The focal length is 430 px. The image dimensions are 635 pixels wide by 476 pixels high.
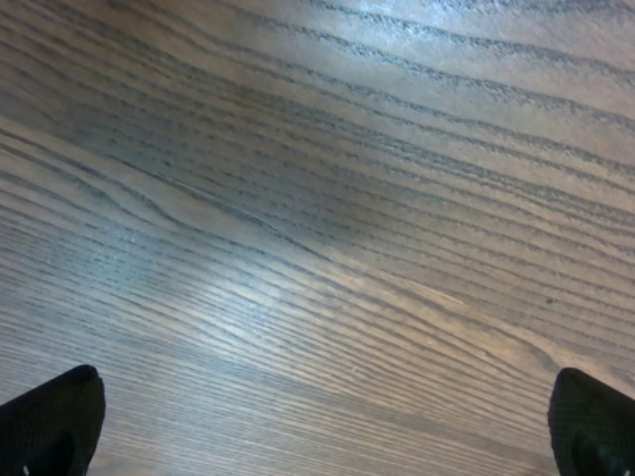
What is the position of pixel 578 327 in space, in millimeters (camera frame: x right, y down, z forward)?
(130, 44, 210)

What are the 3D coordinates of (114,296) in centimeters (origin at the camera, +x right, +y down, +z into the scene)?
(-8.3, 2.4, 17.5)

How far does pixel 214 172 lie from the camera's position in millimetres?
155

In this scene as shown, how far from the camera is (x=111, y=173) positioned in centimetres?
15.1

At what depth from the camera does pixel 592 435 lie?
79 millimetres

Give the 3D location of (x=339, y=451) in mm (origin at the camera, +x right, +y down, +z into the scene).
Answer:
(12, 120, 240)

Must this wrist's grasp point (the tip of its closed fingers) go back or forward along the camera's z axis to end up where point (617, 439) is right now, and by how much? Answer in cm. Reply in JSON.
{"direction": "back", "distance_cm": 2.3}

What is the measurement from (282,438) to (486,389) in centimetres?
11.2

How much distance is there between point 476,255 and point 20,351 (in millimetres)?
200

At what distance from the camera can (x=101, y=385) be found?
0.313ft

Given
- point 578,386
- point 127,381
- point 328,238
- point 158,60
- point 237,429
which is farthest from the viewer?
point 237,429

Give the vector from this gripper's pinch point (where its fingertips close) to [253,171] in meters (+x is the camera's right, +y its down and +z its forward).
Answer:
(-0.023, -0.058, 0.061)

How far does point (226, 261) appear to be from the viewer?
173 millimetres

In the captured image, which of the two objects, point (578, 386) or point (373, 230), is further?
point (373, 230)

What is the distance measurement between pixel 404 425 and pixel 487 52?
0.618 ft

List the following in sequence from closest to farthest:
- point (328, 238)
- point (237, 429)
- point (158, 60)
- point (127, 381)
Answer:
point (158, 60) < point (328, 238) < point (127, 381) < point (237, 429)

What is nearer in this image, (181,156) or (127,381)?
(181,156)

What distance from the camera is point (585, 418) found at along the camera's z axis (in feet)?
0.26

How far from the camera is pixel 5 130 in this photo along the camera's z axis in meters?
0.14

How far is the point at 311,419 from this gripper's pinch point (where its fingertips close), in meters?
0.14

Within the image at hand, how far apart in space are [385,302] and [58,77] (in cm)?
14.8

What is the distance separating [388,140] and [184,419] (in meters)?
0.17

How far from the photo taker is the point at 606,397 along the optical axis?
0.252 feet

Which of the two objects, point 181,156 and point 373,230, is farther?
point 373,230

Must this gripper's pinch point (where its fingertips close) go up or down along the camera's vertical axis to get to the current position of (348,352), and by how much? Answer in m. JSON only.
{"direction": "down", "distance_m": 0.020}

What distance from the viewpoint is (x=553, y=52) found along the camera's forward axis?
14.6cm

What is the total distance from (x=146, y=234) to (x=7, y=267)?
55 millimetres
